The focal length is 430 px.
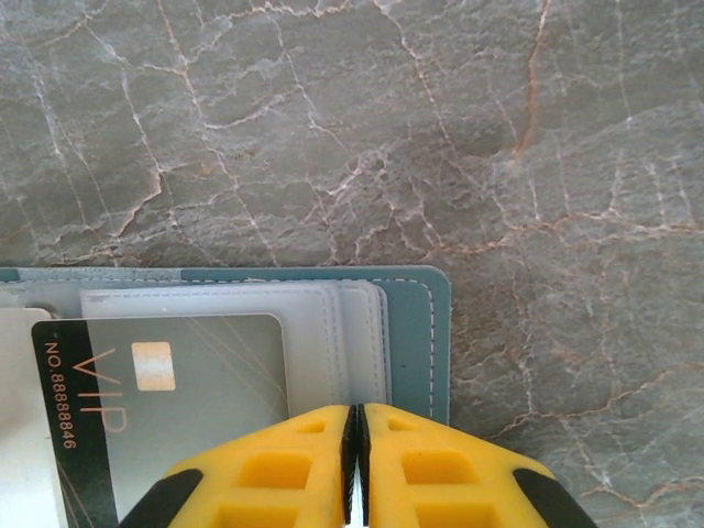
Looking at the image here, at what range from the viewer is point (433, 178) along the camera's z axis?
0.284ft

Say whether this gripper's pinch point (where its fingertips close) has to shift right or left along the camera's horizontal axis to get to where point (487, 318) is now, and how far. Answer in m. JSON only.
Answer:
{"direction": "right", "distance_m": 0.027}

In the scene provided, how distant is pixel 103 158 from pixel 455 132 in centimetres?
7.8

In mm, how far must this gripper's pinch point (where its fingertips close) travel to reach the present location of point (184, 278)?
51

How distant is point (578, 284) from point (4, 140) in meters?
0.132

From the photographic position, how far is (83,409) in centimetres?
9.3

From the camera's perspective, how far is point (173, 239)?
9.8 centimetres

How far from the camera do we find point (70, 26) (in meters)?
0.092

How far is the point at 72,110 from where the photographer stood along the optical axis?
9.6cm

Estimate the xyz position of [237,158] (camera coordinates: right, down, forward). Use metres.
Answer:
(-0.026, -0.022, 0.092)

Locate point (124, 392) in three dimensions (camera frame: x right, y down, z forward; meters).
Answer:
(-0.049, 0.028, 0.091)

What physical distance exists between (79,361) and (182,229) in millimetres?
35

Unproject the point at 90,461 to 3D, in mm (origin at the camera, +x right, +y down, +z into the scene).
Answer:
(-59, 45, 95)

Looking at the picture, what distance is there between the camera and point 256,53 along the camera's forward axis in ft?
0.286

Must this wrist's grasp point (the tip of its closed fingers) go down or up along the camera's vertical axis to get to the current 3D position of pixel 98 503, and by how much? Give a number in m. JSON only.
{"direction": "down", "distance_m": 0.020}

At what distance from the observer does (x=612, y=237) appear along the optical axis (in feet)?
0.274

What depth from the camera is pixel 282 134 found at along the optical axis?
0.090m

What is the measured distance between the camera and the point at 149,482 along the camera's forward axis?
94mm

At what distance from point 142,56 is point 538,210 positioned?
0.089 meters

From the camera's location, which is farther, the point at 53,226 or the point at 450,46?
the point at 53,226

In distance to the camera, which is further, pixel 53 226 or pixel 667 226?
pixel 53 226

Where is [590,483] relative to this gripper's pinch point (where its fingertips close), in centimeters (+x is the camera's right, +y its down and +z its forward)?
(5.1, 1.4, 0.0)

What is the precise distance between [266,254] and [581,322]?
68 mm

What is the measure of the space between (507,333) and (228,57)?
82 millimetres
